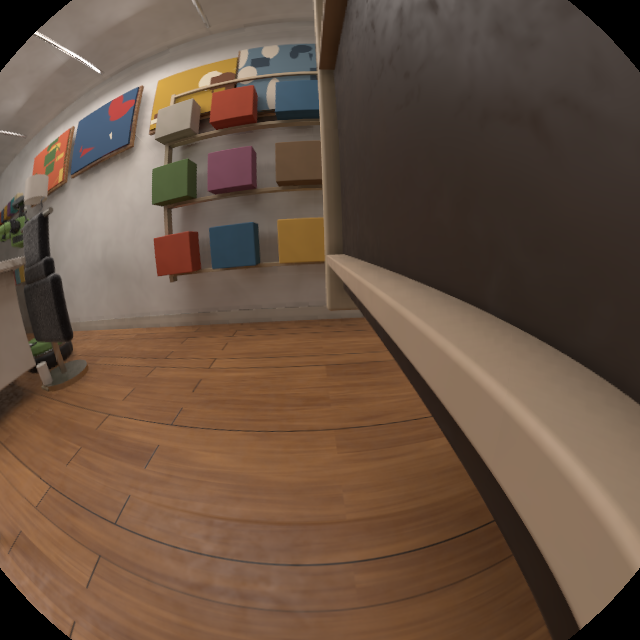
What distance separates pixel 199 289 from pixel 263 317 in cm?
66.0

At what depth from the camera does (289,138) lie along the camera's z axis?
5.462 feet

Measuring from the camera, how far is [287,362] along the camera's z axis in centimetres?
140.6

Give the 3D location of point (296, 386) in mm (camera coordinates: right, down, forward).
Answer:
(-115, 326, 1163)

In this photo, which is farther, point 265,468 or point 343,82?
point 265,468

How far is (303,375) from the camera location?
49.68 inches

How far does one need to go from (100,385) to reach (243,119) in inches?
83.93

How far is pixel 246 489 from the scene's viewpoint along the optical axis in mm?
596

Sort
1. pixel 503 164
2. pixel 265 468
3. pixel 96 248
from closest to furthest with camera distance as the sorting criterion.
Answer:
pixel 503 164, pixel 265 468, pixel 96 248

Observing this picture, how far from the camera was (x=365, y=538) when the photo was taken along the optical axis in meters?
0.437

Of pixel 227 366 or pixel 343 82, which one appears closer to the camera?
pixel 343 82

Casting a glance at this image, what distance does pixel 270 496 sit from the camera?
57.8cm

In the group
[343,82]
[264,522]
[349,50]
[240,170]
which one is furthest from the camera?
[240,170]

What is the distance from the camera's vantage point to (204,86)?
1275 millimetres

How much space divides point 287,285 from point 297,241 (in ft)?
1.650

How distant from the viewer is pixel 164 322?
2094mm

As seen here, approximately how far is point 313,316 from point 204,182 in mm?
1569

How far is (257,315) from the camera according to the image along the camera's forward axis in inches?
83.50

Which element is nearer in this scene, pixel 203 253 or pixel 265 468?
pixel 265 468

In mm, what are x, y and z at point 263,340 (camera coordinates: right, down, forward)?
(-410, 149, 1735)

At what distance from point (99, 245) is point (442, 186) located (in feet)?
10.117

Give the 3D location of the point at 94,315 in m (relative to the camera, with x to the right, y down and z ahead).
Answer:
(-2.695, -0.054, 2.035)

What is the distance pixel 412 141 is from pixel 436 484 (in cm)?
82.1
